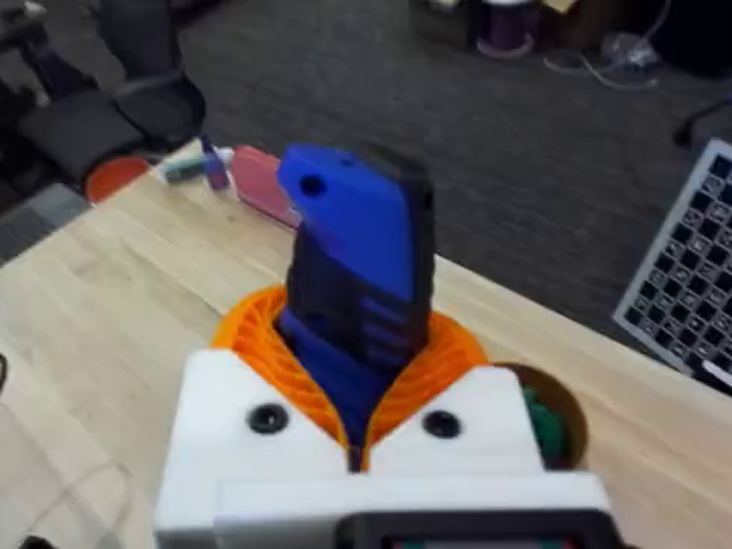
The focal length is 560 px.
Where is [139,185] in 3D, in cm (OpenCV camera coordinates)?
(-41.3, -16.3, 100.0)

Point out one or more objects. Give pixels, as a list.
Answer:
- screwdriver (359,252)

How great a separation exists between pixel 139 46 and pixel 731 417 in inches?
74.75

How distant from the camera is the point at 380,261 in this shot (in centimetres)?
15.9

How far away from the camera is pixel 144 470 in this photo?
63.8 centimetres

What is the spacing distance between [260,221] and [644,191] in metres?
1.994

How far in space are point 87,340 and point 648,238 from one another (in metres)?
2.071

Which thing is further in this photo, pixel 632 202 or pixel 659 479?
pixel 632 202

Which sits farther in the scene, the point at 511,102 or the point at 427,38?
the point at 427,38

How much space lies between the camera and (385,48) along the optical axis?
11.149 ft

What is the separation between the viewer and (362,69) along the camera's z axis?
127.84 inches

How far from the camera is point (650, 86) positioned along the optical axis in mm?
2895

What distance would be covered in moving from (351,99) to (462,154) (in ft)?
2.534

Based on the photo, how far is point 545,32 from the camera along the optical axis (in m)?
3.252

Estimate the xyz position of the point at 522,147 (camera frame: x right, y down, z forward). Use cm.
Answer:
(72.9, -59.7, 264.0)

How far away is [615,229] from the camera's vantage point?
7.358 feet

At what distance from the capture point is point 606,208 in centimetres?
232.4
